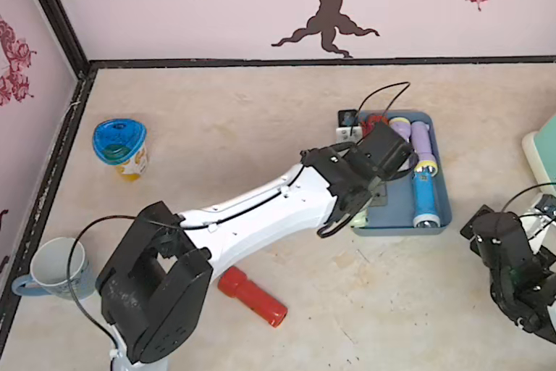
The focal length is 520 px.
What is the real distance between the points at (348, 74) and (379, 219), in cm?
40.2
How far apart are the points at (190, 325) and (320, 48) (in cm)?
83.4
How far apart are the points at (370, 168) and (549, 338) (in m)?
0.30
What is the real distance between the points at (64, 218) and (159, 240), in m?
0.56
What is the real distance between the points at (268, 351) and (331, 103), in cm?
53.0
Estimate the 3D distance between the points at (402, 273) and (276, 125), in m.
0.40
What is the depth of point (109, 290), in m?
0.50
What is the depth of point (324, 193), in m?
0.59
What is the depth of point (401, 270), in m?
0.92
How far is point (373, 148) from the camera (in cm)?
67.7
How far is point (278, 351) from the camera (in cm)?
83.1
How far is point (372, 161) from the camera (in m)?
0.67
